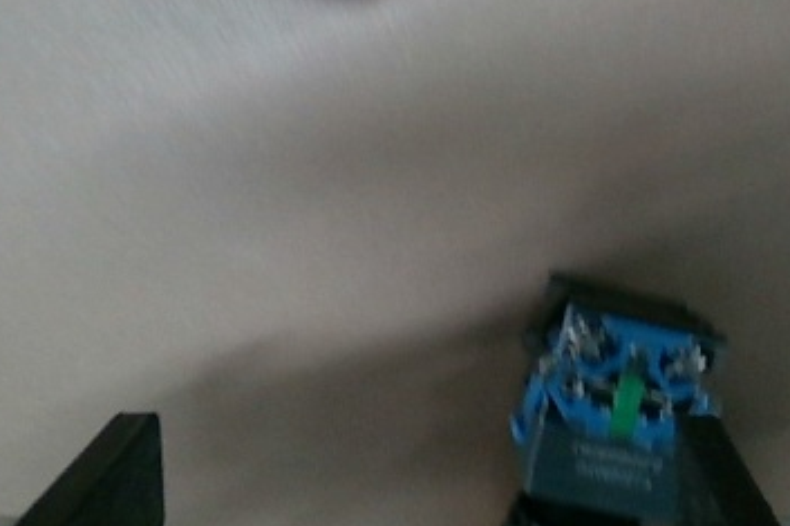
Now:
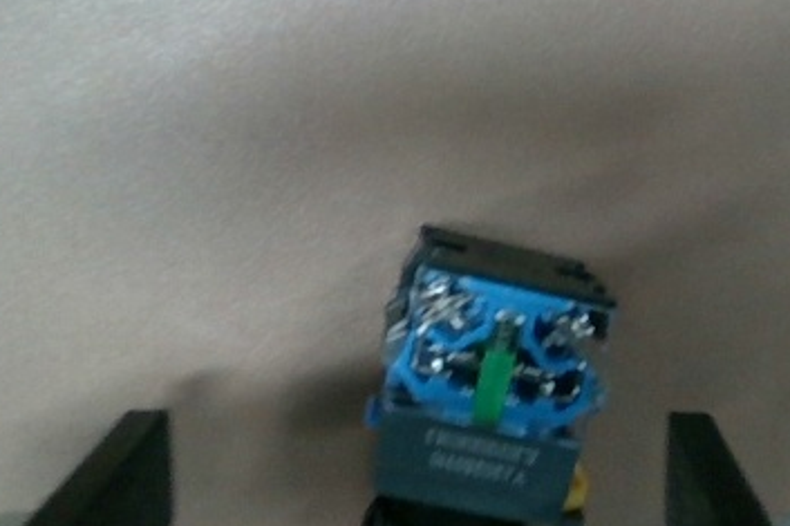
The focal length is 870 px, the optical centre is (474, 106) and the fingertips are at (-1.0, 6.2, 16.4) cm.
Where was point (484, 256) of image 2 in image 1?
[618, 298]
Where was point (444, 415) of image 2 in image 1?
[587, 431]
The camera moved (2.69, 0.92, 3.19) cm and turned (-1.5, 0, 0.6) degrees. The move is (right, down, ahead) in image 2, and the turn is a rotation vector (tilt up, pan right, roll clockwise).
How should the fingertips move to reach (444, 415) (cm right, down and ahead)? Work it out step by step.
In image 1: (587, 431)
Lens distortion: small
Without the rotation = (587, 431) rotated by (1.5, 0, -0.6) degrees = (589, 404)
Parallax in x = 589 - 444 = 145 px
Pixels from centre = 589 - 474 = 115 px
Depth = (focal length * move right - pixels from centre * move ahead) / parallax = (870 * 2.69 - 115 * 3.19) / 145 = (2340.3 - 366.85) / 145 = 1973.45 / 145 = 13.6 cm
Right of the camera = (x - centre x) * depth / focal length = (444 - 474) * 13.6 / 870 = -0.5 cm
Down from the camera = (y - centre y) * depth / focal length = (415 - 106) * 13.6 / 870 = 4.8 cm
From the fingertips = (right, down, depth) - fingertips = (-0.5, 4.8, 13.6) - (-1.0, 6.2, 16.4) = (0.5, -1.4, -2.8) cm
Between the fingers? maybe
